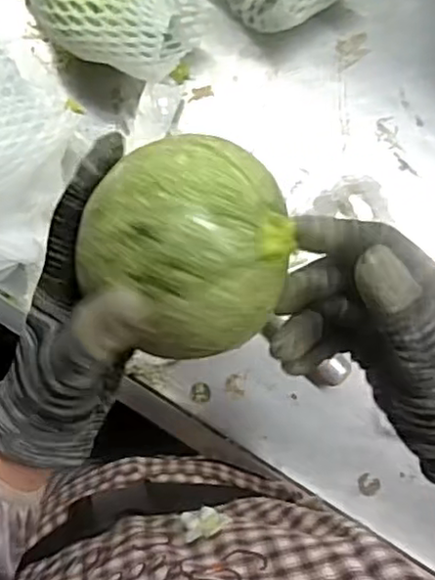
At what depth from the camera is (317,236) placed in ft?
1.011

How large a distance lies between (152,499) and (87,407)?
0.162 meters

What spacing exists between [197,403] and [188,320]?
293 millimetres

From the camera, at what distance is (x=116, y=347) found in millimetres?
254

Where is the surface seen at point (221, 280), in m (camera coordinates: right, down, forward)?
(0.000, -0.004, 0.254)

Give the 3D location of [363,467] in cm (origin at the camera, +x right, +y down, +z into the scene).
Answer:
(11.4, 14.3, 54.0)

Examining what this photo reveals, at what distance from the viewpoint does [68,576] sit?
320 mm

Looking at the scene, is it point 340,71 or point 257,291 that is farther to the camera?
point 340,71

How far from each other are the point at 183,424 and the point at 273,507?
16.5cm

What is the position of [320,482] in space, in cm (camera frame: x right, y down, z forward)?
(8.0, 15.7, 54.2)

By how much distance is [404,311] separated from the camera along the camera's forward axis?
27.7cm

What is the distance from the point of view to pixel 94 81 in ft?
1.839

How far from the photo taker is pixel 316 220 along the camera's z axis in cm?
30.8

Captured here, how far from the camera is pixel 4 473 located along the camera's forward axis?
0.986ft

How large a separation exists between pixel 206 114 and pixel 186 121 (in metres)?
0.019

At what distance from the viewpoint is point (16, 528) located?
1.024 ft

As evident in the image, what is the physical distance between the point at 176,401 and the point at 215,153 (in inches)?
12.21

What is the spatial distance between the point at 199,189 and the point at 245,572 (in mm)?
168

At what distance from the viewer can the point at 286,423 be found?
544 millimetres
